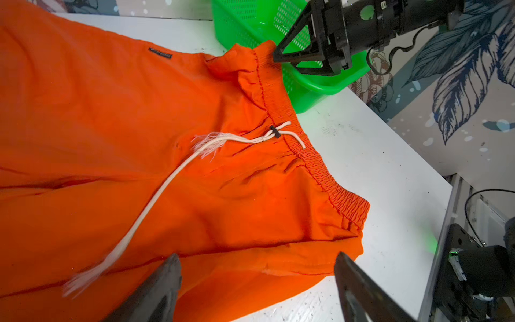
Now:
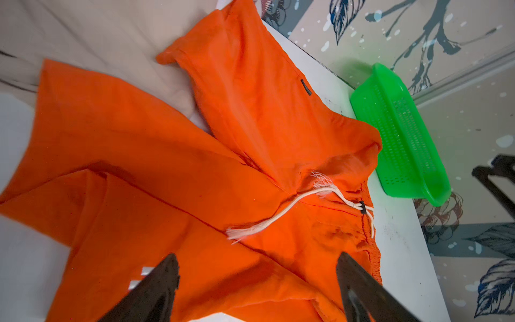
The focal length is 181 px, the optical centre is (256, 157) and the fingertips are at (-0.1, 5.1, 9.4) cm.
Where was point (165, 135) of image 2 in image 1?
out of view
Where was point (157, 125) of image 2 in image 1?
out of view
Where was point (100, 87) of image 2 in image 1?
out of view
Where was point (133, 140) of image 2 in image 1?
out of view
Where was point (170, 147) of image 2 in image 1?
out of view
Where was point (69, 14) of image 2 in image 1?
out of view
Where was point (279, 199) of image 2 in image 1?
[151, 190]
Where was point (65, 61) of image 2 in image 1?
out of view
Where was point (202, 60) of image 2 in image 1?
out of view
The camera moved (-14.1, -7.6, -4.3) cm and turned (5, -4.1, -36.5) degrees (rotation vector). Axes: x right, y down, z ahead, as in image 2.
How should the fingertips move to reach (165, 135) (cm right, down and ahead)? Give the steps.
In image 1: out of view, so can't triangulate
Depth ≈ 17.7 cm
Right of the camera ≈ -8.9 cm
Down from the camera ≈ -2.0 cm
Offset = (right, down, depth) − fingertips = (-8.9, -2.0, 17.7) − (-0.1, 5.1, 9.4) = (-8.8, -7.1, 8.3) cm
Would closing now pinch that exact spot? no
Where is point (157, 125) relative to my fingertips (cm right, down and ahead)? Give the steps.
In image 1: out of view, so can't triangulate
Depth ≈ 17.2 cm
Right of the camera ≈ -9.4 cm
Down from the camera ≈ -2.8 cm
Offset = (right, down, depth) − fingertips = (-9.4, -2.8, 17.2) − (-0.1, 5.1, 9.4) = (-9.3, -7.9, 7.8) cm
Would closing now pinch that exact spot? no
